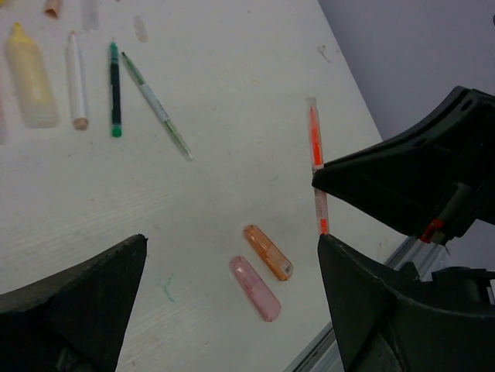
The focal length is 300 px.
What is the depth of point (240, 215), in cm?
38.1
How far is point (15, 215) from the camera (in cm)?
24.0
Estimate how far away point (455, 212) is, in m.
0.192
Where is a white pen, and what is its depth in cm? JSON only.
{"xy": [78, 98], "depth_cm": 29.2}
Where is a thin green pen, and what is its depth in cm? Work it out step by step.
Position in the image: (134, 73)
Opposite edges: (121, 52), (190, 159)
Size in pixels = sqrt((190 - 121)^2 + (159 - 52)^2) = 127 px
Actual size: about 14.5 cm
Depth = focal length * actual size / size in pixels = 300 * 14.5 / 127 = 34.3 cm
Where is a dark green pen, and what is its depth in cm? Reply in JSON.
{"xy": [114, 50], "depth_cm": 33.5}
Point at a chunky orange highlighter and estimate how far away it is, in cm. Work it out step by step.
Position in the image: (281, 266)
Opposite edges: (247, 226), (289, 277)
Size in pixels = sqrt((289 - 247)^2 + (277 - 226)^2) = 66 px
Actual size: about 8.4 cm
Depth = focal length * actual size / size in pixels = 300 * 8.4 / 66 = 38.2 cm
